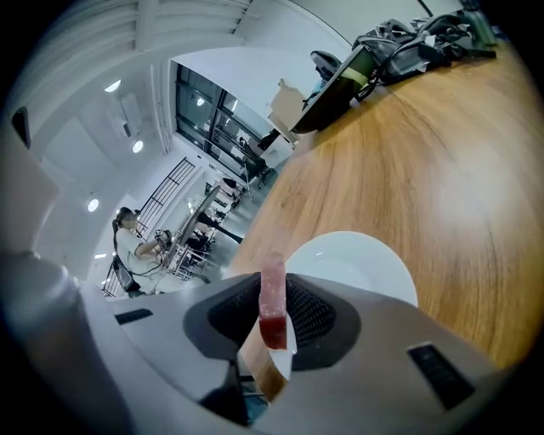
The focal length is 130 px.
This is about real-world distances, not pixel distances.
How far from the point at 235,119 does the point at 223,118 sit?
477mm

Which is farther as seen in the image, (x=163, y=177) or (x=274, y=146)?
(x=163, y=177)

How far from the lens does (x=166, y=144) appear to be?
14.602 ft

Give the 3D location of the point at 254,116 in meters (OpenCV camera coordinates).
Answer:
(-0.555, -2.760, 3.160)

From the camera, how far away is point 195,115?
11.796 ft

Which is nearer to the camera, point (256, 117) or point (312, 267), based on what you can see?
point (312, 267)

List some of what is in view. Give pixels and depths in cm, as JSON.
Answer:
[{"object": "meat", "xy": [274, 297], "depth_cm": 8.6}]

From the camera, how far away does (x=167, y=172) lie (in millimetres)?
4802

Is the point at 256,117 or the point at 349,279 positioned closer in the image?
the point at 349,279

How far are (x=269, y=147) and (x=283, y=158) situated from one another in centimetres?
45.3

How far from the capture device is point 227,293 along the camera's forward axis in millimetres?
70

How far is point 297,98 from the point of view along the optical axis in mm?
2064

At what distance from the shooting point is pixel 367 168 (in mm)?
156

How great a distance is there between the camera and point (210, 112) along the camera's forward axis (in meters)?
3.365

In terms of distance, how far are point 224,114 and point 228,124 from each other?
0.388m

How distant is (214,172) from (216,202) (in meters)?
1.459

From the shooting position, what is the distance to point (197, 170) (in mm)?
5524

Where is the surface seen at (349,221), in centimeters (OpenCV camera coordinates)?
(9.0, 1.0, 13.9)
